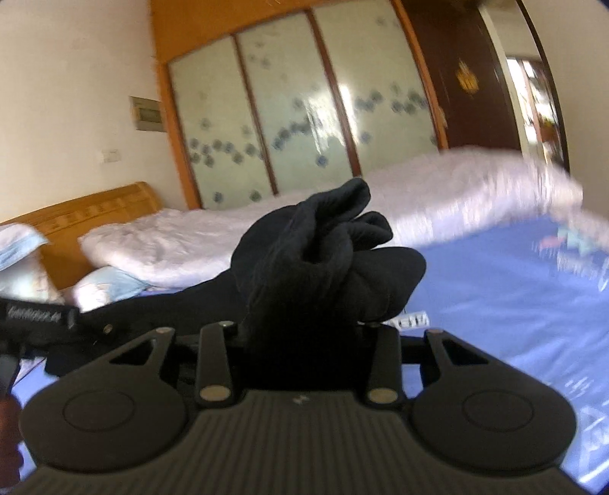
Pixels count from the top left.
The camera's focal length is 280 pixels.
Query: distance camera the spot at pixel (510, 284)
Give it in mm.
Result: 389 mm
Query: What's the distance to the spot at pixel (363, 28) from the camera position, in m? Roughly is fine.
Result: 1.68 m
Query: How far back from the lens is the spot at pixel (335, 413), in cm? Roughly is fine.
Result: 5 cm
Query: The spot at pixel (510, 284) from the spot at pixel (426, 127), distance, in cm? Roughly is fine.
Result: 185 cm
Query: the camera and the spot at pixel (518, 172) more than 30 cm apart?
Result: yes
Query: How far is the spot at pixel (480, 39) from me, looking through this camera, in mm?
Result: 1680 mm
